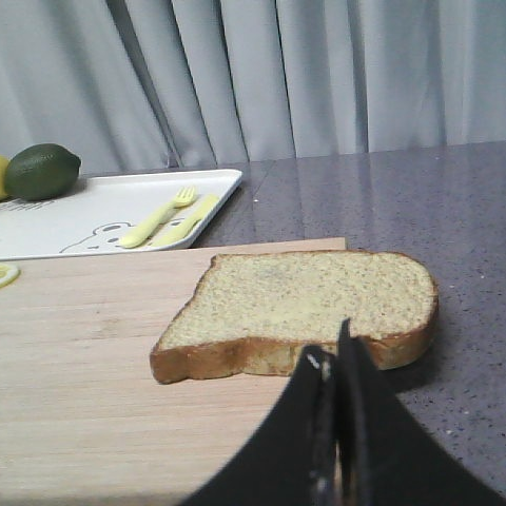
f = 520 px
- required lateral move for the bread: left
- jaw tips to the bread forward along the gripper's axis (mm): 149
